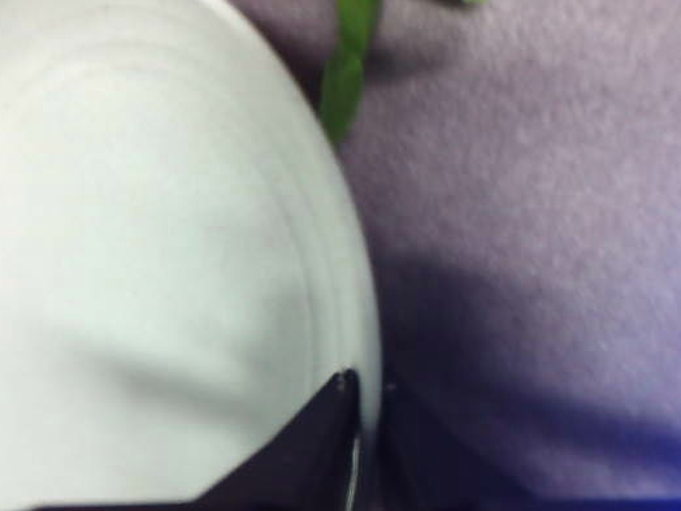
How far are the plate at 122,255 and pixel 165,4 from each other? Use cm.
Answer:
7.0 centimetres
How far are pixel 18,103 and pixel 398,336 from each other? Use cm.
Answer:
13.1 centimetres
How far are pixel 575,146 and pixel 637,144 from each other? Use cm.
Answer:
1.2 centimetres
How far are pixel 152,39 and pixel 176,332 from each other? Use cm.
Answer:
8.0 centimetres
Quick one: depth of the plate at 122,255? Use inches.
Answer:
6.9 inches
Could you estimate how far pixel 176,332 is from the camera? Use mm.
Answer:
171 millimetres
